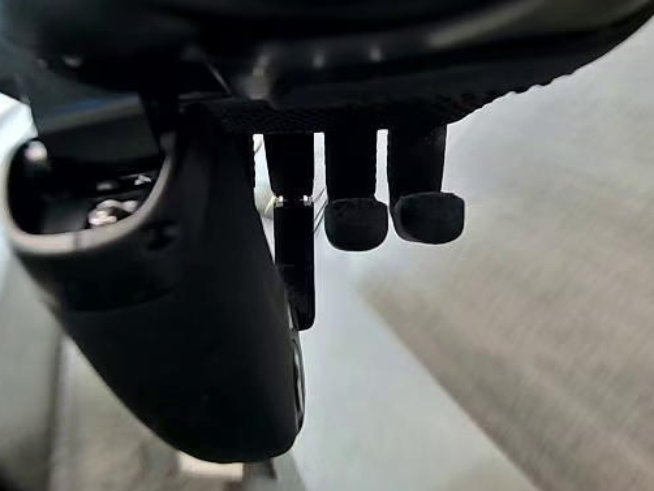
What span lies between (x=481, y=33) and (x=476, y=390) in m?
0.705

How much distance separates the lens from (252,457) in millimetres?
72

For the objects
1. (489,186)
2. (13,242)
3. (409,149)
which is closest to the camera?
(13,242)

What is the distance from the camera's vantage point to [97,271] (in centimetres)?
4.6

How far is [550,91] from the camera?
78.4cm

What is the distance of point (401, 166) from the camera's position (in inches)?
5.09

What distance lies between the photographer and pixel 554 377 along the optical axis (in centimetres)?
59.4

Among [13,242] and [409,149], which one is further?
[409,149]

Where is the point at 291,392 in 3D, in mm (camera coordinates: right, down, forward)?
(-7, 30, 79)

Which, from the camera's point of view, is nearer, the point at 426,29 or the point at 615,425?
the point at 426,29

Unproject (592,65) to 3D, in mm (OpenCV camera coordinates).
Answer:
(490, -333, 744)

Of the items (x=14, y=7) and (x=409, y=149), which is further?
(x=409, y=149)

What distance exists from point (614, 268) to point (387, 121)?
666mm

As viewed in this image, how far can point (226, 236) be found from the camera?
0.057 meters

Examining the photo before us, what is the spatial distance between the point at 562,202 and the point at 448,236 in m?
0.661

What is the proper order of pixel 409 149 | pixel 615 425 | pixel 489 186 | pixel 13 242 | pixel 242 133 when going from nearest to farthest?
pixel 13 242 → pixel 242 133 → pixel 409 149 → pixel 615 425 → pixel 489 186

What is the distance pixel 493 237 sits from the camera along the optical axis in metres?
0.744

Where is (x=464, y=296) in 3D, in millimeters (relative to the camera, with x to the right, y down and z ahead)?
(253, 95, 737)

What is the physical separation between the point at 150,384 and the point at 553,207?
76.2 centimetres

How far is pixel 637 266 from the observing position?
57.8cm

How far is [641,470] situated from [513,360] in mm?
197

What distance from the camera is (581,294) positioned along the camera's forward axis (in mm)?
612

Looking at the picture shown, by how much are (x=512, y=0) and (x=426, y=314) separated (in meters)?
0.769
